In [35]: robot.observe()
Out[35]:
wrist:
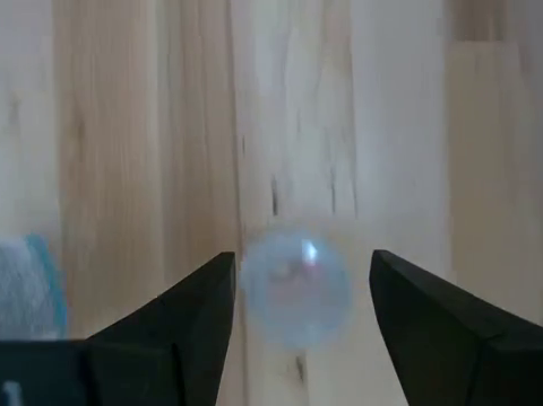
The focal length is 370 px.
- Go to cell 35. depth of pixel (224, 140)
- Approximately 16.5 cm
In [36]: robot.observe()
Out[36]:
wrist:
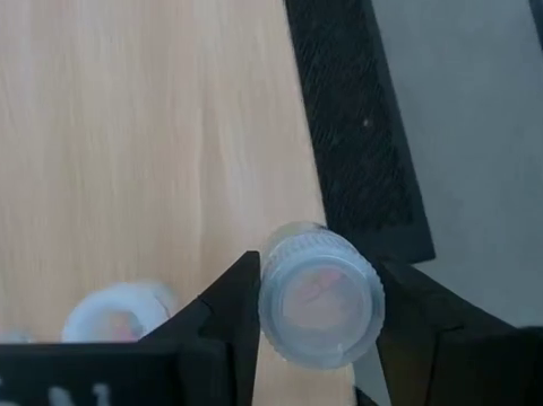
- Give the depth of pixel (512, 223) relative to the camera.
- Approximately 109.4 cm
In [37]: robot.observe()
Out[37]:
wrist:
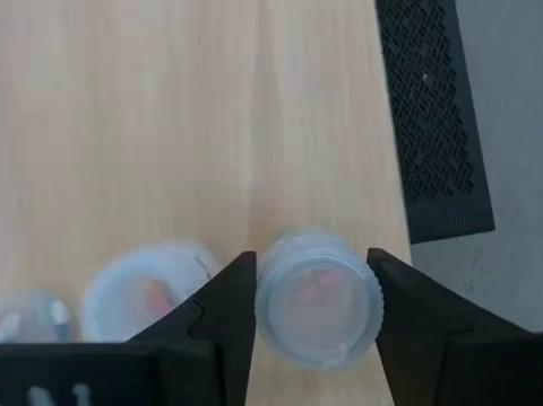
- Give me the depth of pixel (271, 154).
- Approximately 15.9 cm
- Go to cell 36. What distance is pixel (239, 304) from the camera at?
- Approximately 7.2 cm
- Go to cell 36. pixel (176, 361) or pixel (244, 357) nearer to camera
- Pixel (176, 361)
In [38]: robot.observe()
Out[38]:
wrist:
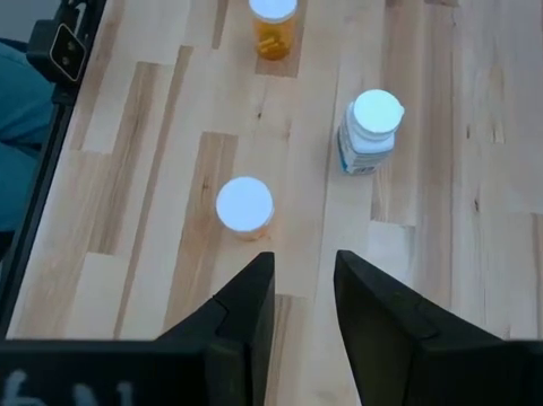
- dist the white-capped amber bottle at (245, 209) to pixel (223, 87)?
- Approximately 17.0 cm
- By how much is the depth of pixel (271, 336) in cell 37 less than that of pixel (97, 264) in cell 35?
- 7.1 cm
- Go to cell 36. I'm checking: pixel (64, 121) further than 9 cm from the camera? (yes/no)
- Yes
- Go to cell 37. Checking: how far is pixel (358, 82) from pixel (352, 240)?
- Approximately 7.0 cm
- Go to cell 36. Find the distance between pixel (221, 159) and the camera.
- Approximately 19.7 cm
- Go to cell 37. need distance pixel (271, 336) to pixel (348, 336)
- Approximately 1.9 cm
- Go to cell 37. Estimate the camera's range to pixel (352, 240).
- Approximately 16.0 cm
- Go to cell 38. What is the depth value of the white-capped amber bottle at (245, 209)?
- Approximately 29.1 cm
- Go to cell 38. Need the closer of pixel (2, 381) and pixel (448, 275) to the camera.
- Pixel (2, 381)
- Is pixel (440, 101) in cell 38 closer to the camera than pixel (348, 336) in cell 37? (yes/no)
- No
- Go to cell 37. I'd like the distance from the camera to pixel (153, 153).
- Approximately 15.6 cm
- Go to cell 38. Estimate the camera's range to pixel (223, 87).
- Approximately 39.6 cm
